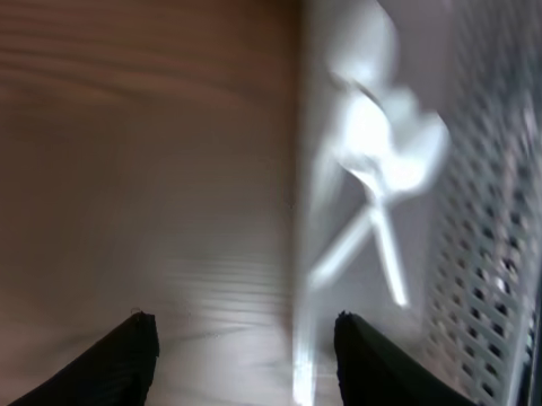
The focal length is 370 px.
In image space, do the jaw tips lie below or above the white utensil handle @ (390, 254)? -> In the frame, the jaw tips are below the white utensil handle @ (390, 254).
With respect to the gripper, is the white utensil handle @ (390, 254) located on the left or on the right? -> Right, I think.
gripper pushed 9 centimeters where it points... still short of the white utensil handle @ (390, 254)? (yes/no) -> Yes
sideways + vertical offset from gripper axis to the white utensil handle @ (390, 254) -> Move the gripper 11.8 centimeters right and 9.1 centimeters down.
